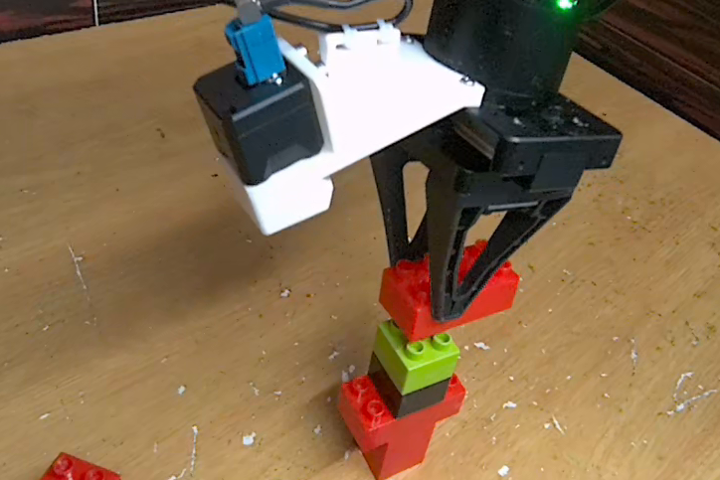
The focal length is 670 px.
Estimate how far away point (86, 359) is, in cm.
40.0
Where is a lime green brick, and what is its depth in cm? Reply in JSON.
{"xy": [420, 362], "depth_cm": 32.1}
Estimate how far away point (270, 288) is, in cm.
47.0
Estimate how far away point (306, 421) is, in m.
0.404
